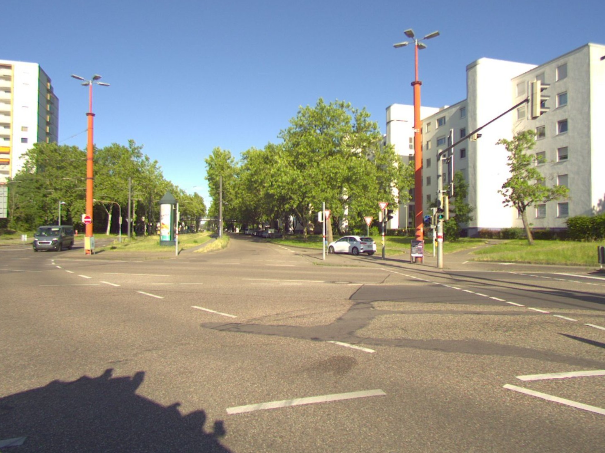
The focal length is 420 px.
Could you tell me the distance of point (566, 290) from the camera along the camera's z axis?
1204cm

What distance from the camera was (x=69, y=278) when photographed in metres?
15.8

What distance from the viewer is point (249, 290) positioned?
1210 centimetres

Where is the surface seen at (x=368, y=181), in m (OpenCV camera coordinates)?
(6.81, -4.51, 42.86)

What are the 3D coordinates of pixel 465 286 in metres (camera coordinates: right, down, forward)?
(5.02, 1.80, 13.01)

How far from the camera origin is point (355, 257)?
30982mm

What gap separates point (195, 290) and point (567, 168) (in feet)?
141

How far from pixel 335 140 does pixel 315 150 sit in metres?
2.63

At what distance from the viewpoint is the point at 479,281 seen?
1476 centimetres

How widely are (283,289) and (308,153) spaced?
36044mm

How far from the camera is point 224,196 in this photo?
66.4m

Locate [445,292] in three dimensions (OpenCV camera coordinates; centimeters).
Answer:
(388, 174, 1148)

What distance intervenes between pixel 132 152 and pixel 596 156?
179 feet

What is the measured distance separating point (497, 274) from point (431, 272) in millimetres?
2772

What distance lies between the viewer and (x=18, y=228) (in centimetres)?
7179

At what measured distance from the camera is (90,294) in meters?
10.9

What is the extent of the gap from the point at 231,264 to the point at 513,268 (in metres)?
15.4

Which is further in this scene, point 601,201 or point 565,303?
point 601,201

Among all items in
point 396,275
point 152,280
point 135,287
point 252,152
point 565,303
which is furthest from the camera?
point 252,152

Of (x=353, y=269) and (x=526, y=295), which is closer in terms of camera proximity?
(x=526, y=295)

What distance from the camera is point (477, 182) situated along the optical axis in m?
48.5

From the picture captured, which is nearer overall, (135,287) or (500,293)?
(500,293)

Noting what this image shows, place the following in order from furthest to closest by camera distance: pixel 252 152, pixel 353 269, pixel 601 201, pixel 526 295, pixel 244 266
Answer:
pixel 252 152 > pixel 601 201 > pixel 244 266 > pixel 353 269 > pixel 526 295
